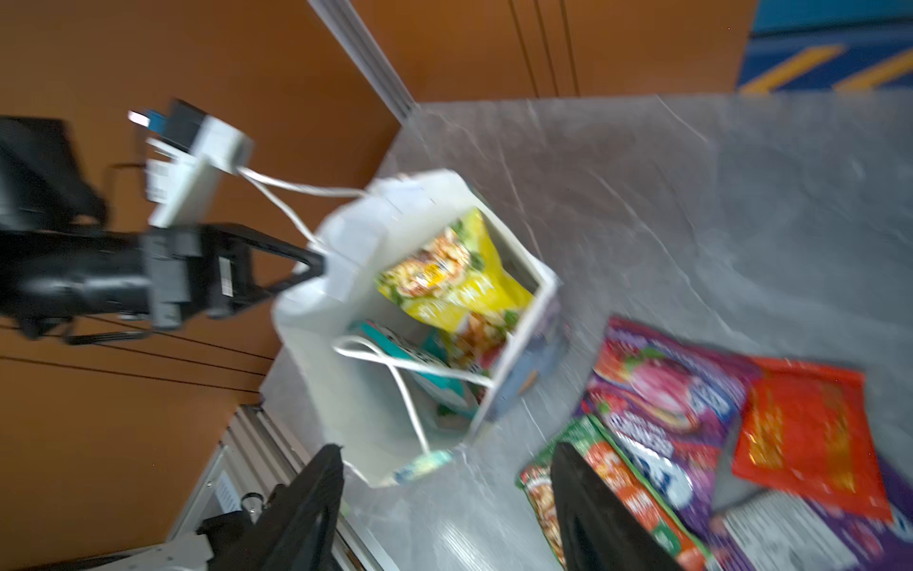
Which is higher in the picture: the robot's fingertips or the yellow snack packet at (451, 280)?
the yellow snack packet at (451, 280)

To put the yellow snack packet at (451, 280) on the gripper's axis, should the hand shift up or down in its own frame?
down

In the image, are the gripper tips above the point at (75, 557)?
yes

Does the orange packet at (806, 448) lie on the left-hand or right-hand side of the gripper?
right

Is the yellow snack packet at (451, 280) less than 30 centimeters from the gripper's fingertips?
yes

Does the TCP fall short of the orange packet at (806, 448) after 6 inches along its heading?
no

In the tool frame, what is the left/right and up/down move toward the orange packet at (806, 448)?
right: 29.8 centimeters; down: 14.8 centimeters

